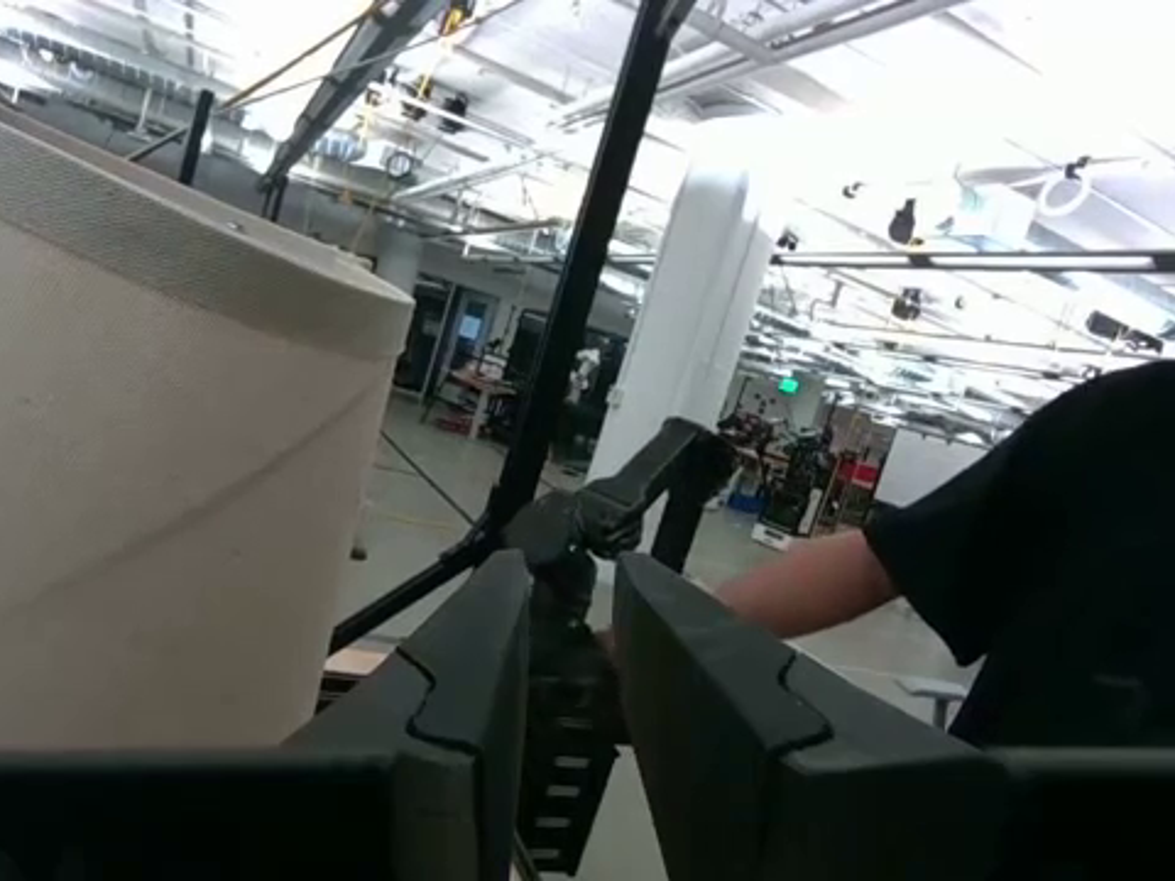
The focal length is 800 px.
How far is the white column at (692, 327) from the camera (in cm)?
356.3
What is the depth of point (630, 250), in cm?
455.0
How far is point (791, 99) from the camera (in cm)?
355.9
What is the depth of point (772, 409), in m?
4.757
